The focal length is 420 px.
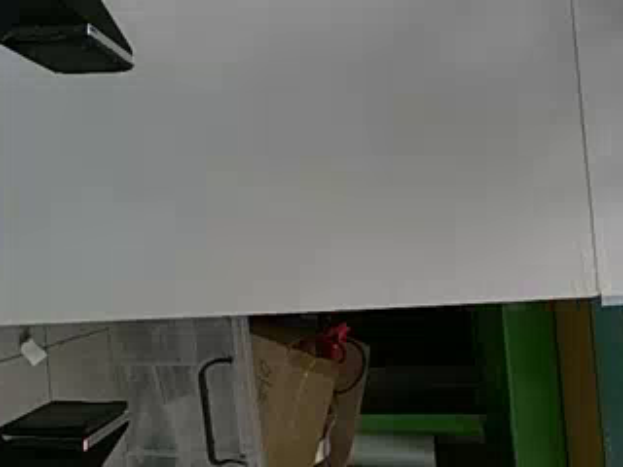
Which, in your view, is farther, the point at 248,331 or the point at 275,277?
the point at 248,331

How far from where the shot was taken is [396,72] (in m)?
0.41

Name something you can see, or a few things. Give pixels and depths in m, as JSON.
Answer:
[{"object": "panel", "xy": [316, 176], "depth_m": 0.429}]

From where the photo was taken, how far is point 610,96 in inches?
13.81

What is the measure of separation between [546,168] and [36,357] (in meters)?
0.76

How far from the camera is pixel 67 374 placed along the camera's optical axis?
2.487ft

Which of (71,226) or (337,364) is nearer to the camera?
(71,226)

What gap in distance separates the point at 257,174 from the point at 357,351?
560mm

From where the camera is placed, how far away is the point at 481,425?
101.0cm

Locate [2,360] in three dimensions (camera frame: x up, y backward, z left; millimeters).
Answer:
(-191, -655, 460)

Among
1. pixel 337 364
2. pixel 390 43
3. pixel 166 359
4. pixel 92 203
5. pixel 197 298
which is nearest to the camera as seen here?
pixel 390 43

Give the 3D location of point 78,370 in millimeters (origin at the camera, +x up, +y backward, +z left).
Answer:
(-248, -781, 418)

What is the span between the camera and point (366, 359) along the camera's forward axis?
881 millimetres

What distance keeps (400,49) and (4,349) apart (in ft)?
2.29

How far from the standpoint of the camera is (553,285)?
14.40 inches

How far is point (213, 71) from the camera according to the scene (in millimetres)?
467

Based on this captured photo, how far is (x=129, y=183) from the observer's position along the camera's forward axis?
1.629 feet

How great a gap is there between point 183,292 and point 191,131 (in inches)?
7.04
